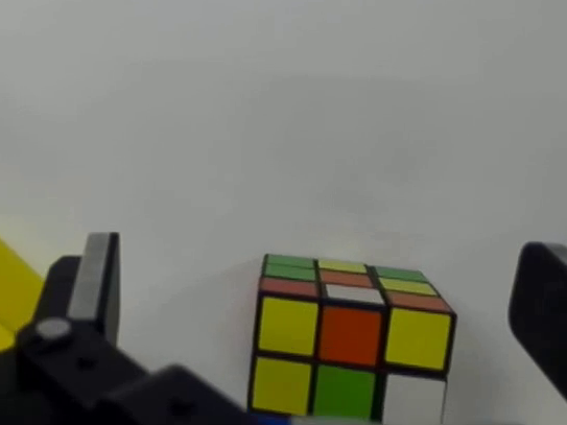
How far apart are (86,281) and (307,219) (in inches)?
5.97

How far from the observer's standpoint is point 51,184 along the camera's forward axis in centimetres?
27.5

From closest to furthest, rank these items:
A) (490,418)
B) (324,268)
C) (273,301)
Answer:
1. (273,301)
2. (324,268)
3. (490,418)

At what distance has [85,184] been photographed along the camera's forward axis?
0.275 m

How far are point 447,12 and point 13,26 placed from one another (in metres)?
0.153

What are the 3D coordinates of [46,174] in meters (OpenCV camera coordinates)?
(-0.088, -0.014, 0.275)

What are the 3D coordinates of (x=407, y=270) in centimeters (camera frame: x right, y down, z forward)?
(4.2, 2.0, 27.6)

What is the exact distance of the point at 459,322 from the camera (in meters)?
0.280

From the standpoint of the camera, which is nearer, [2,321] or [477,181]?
[2,321]

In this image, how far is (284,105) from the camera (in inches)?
10.68

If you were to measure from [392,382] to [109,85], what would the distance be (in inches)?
5.51

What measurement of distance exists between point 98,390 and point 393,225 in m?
0.187

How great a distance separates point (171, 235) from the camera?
0.277 meters

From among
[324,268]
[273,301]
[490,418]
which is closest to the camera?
[273,301]

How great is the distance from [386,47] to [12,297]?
0.502 feet

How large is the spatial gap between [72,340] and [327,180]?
0.566 feet

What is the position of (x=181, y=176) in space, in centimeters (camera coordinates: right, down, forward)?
(-3.7, -1.3, 27.5)

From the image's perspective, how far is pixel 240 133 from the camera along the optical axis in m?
0.273

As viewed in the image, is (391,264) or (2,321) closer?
(2,321)

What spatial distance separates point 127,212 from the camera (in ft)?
0.907

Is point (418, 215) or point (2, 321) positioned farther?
point (418, 215)

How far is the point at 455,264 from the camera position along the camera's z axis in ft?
0.911

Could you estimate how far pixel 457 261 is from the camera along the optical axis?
0.910ft
